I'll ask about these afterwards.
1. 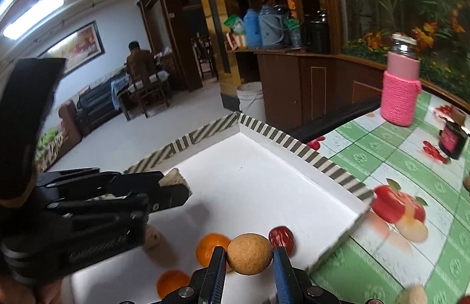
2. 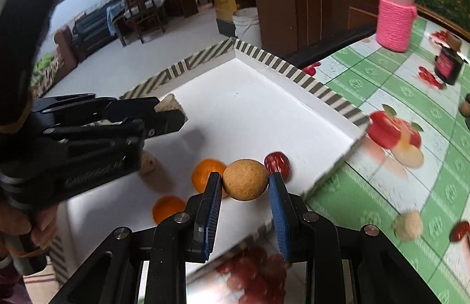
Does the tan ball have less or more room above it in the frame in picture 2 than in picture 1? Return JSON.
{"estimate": "less"}
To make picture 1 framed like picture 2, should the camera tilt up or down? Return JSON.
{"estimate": "down"}
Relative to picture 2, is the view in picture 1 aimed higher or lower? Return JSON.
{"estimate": "higher"}
